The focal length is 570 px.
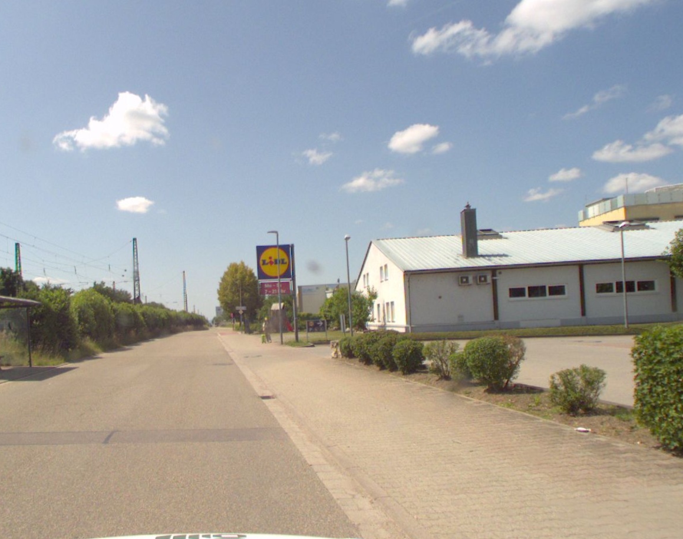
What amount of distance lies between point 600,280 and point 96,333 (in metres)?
30.4

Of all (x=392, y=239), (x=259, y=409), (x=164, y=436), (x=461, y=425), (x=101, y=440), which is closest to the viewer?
(x=101, y=440)

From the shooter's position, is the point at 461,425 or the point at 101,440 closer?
the point at 101,440

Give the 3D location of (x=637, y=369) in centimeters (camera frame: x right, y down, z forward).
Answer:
(278, 102, 658)

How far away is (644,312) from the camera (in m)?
39.8

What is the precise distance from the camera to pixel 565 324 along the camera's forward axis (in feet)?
128

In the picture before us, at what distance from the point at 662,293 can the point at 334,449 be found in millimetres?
37701

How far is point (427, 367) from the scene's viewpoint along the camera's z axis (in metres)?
13.0

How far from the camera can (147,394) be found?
12231 mm

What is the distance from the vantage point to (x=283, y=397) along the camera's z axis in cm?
1167

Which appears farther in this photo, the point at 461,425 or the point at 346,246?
the point at 346,246

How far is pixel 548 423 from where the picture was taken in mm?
8108

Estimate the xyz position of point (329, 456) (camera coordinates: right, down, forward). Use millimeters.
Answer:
(-189, 2194, 6830)

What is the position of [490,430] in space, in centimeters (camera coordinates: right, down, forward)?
(175, 204, 782)

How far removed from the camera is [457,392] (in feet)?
37.0

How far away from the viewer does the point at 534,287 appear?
39.2m

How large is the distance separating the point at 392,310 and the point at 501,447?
3541 cm

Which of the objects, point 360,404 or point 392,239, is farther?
point 392,239

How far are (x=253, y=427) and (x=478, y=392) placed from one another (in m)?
4.30

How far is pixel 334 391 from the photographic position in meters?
12.3

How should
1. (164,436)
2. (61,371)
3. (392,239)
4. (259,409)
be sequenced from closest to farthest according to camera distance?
(164,436) → (259,409) → (61,371) → (392,239)

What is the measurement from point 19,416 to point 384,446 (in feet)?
21.3

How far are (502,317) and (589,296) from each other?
5.14 m
